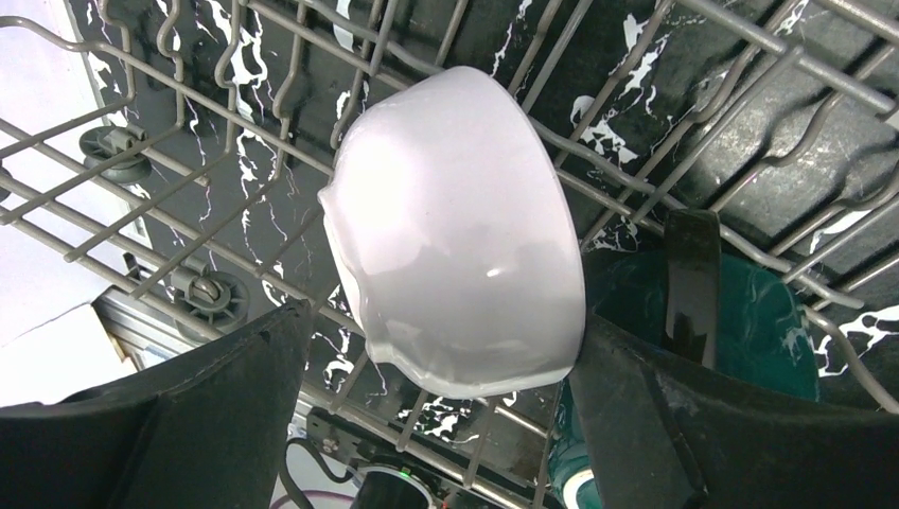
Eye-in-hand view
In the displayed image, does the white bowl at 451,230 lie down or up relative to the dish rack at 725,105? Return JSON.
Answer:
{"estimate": "down"}
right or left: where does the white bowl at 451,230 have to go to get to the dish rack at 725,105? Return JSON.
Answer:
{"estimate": "right"}
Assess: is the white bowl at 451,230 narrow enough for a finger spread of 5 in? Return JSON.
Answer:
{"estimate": true}
